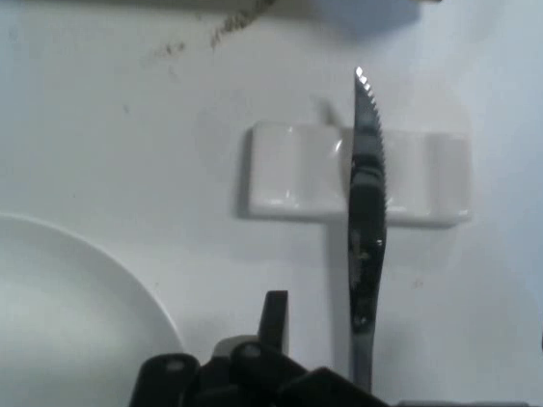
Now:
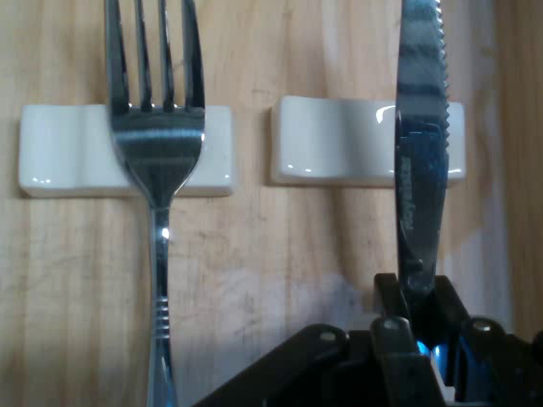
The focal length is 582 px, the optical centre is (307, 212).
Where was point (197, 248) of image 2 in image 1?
out of view
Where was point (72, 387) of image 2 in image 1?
out of view
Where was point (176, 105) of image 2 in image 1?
out of view
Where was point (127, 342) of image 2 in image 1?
out of view
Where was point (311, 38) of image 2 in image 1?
out of view
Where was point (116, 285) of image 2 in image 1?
out of view
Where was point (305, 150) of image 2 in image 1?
out of view
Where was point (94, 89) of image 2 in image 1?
out of view
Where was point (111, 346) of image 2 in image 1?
out of view
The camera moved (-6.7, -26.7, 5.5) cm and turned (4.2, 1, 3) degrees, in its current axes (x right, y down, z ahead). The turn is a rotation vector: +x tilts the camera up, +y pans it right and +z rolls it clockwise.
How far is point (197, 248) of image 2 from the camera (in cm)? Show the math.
In image 1: out of view, so can't triangulate
Estimated depth ≈ 22.8 cm
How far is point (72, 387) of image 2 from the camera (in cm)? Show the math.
In image 1: out of view, so can't triangulate
Estimated depth ≈ 21.4 cm
